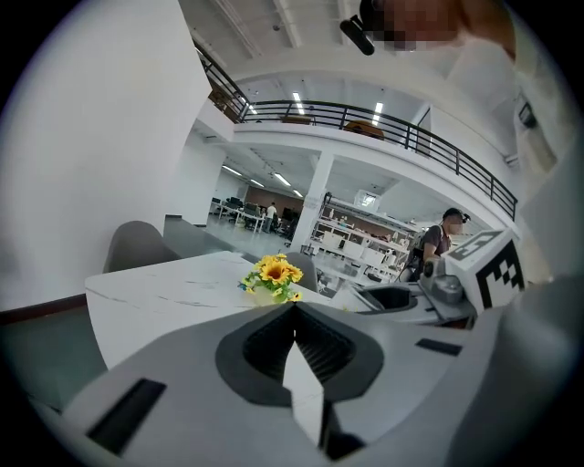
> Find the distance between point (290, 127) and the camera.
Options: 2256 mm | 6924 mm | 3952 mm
2256 mm
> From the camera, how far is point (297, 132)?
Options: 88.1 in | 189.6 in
88.1 in
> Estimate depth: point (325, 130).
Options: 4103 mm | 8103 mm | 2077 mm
2077 mm
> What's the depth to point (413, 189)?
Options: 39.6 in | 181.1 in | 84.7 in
84.7 in
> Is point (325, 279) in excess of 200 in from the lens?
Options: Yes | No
No
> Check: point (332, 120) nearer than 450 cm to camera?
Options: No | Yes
Yes
